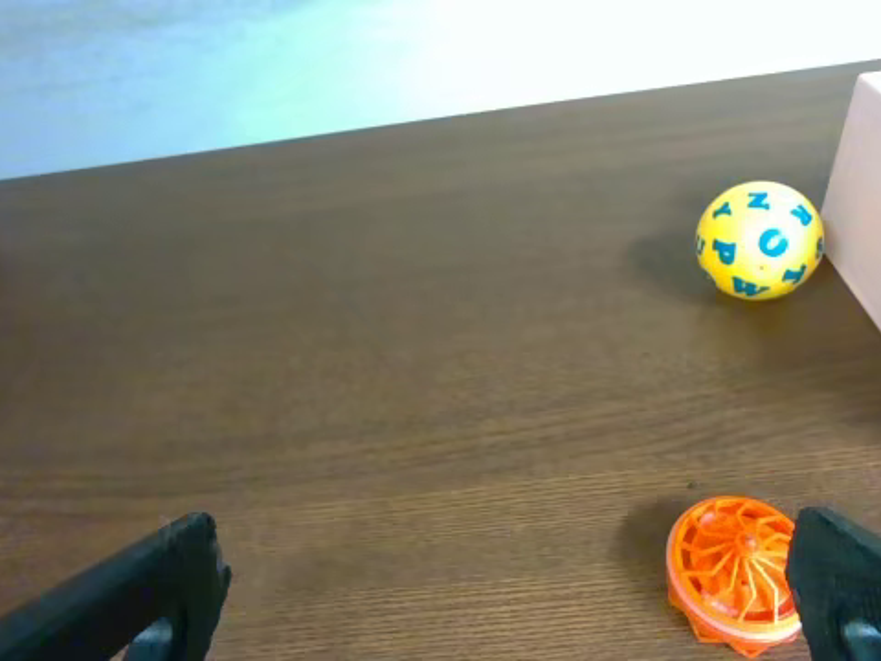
**Exercise: find the lateral displacement from the fingertips to the yellow lettered ball at <760, 232>.
1) 12.6 centimeters right
2) 12.6 centimeters left**
1

**From the fingertips, how far forward (along the gripper axis) is the orange wheel toy at <733, 533>?
1) 4.6 centimeters
2) 9.4 centimeters**
2

**The yellow lettered ball at <760, 232>: still ahead of the fingertips after they advance 10 centimeters in the direction they face?
1) No
2) Yes**
2

